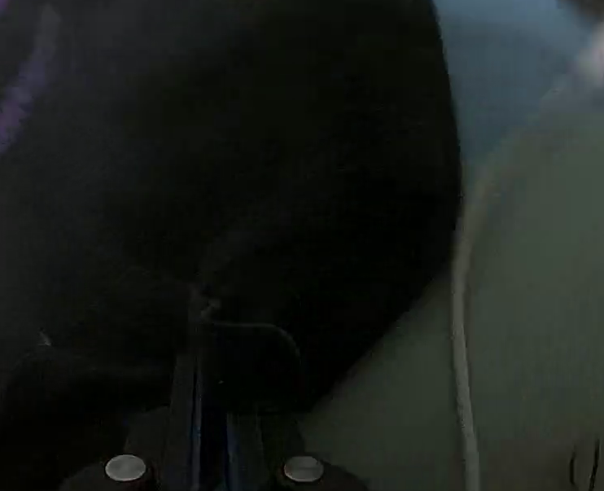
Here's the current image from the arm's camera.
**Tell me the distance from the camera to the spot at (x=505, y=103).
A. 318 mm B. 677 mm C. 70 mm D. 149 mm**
D. 149 mm

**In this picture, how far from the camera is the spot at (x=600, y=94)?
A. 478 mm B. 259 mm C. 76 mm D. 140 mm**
D. 140 mm

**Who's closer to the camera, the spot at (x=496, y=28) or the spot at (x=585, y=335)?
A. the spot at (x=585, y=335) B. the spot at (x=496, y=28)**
A. the spot at (x=585, y=335)

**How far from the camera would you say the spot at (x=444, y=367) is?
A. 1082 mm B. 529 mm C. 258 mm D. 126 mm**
D. 126 mm

